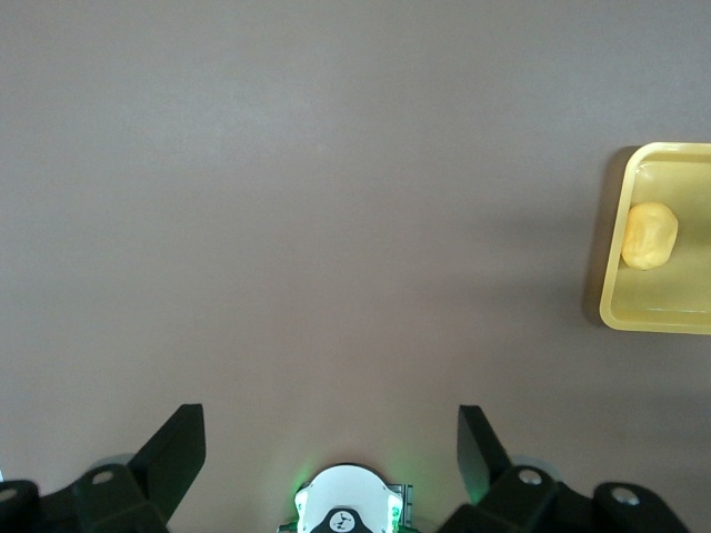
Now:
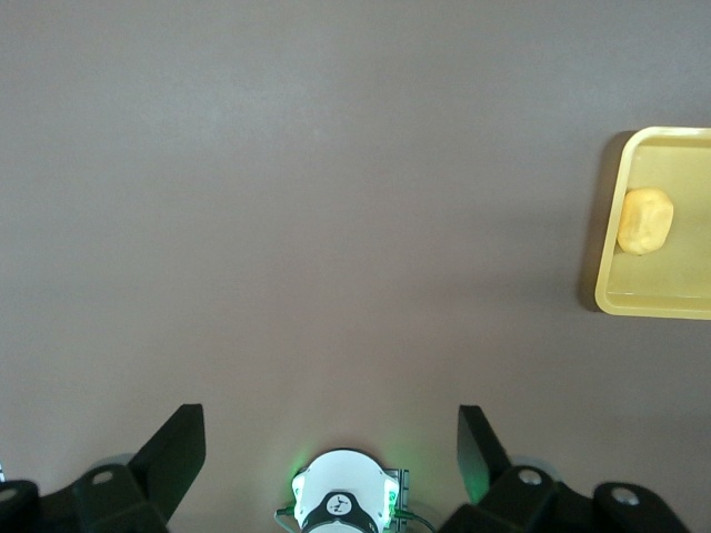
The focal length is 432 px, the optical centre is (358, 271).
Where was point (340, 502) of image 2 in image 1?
[343, 519]
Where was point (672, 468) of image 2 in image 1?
[680, 484]
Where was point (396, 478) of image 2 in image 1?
[399, 493]
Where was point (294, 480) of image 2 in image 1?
[297, 495]
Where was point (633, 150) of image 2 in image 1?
[637, 165]
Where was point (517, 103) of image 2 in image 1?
[519, 119]
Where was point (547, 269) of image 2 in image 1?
[551, 283]
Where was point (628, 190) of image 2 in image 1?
[632, 205]
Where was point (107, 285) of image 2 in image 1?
[111, 300]
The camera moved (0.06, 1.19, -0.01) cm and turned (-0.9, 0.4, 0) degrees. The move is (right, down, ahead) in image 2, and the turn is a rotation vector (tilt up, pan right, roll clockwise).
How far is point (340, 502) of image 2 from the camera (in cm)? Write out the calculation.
Same point in image 1: (343, 519)
Lens distortion: small
Corrected for the turn = (343, 519) rotated by (0.9, -0.4, 0) degrees = (340, 510)
Parallax in y = 510 − 502 = 8 px, too small to triangulate
Depth by eye ≈ 69.1 cm
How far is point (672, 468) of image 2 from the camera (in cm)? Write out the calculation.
Same point in image 1: (680, 484)
Lens distortion: small
Corrected for the turn = (680, 484) rotated by (0.9, -0.4, 0) degrees = (673, 475)
Parallax in y = 475 − 468 = 7 px, too small to triangulate
Depth by eye ≈ 69.5 cm
